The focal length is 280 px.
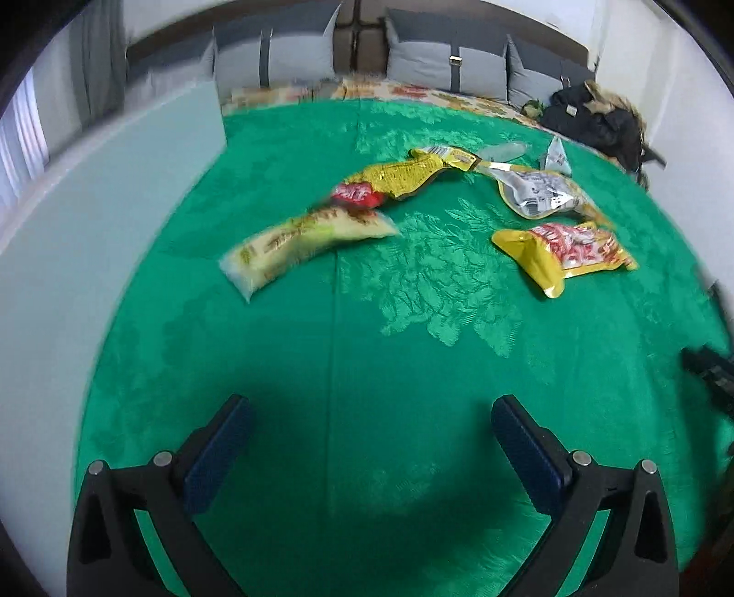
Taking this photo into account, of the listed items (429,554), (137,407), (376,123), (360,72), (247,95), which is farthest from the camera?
(360,72)

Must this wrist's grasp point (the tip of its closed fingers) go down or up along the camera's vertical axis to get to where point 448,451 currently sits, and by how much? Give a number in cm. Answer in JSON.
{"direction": "down", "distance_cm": 2.2}

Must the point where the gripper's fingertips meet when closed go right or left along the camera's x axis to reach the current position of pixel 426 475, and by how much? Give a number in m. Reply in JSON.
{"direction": "right", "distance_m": 0.023}

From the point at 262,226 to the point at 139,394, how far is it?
135 mm

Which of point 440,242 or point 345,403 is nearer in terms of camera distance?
point 345,403

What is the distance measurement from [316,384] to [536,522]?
4.77 inches

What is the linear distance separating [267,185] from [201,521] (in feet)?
0.79

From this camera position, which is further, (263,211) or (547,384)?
(263,211)

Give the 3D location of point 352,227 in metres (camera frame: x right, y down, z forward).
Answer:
(-0.011, -0.050, 0.155)

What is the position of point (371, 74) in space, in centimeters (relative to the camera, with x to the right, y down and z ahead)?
(0.2, -105.5, 90.4)

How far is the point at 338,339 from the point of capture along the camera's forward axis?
0.440 ft

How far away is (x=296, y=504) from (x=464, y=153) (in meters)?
0.29

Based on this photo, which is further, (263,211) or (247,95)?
(247,95)

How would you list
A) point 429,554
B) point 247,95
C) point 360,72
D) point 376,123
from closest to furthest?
point 429,554, point 376,123, point 247,95, point 360,72

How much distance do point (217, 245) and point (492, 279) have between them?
0.18 meters

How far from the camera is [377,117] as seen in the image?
0.33m

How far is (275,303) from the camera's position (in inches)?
5.68

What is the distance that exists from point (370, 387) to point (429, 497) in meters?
0.05

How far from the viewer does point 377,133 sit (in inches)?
11.57

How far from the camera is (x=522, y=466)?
78mm

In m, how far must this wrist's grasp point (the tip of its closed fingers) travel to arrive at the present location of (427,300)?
0.06

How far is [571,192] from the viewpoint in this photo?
0.20 meters

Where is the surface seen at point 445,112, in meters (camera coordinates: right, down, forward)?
(0.132, -0.359, 0.394)

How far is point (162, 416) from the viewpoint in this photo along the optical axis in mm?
104

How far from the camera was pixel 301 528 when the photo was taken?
85mm

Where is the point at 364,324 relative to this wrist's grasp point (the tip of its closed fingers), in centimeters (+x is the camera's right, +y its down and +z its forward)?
(-0.3, -3.0, 0.9)

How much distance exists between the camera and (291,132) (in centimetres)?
29.3
